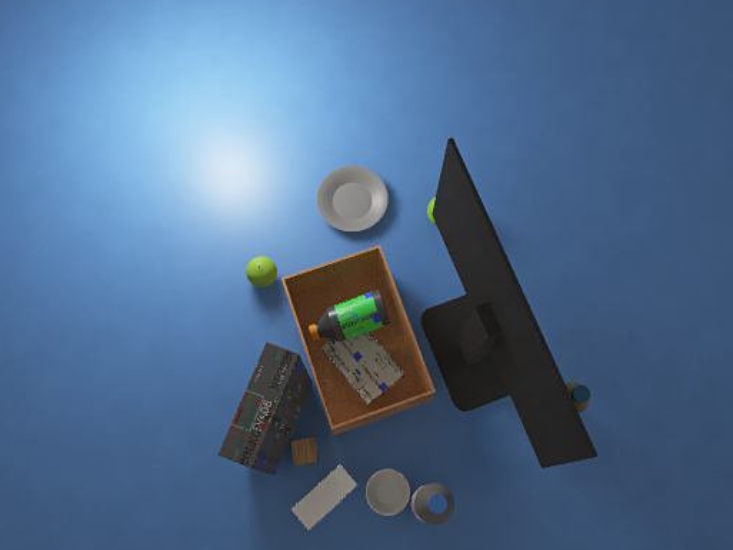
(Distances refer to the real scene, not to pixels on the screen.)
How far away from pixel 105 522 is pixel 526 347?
2.819 ft

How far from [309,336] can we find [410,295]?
224 millimetres

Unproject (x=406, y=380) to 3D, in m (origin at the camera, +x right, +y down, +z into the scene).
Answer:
(0.080, 0.210, 1.483)

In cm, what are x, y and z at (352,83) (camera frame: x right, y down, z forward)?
(-3.2, -43.4, 168.3)

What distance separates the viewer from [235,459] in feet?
3.786

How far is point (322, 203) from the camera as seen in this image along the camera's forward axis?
158.1 cm

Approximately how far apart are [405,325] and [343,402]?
0.198 m

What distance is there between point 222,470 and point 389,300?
1.525ft

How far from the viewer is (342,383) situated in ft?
4.862

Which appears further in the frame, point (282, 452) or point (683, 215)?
point (683, 215)

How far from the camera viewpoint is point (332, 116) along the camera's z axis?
1.659 m

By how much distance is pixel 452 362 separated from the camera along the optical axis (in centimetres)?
148.6

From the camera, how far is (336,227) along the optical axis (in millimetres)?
1560

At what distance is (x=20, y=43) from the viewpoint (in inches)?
67.59

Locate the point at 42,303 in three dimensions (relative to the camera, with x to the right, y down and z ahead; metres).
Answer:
(-0.662, 0.058, 1.536)

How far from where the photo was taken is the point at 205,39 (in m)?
1.719

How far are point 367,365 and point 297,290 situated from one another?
8.47 inches

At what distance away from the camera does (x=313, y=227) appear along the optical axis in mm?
1582

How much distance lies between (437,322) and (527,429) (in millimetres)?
305
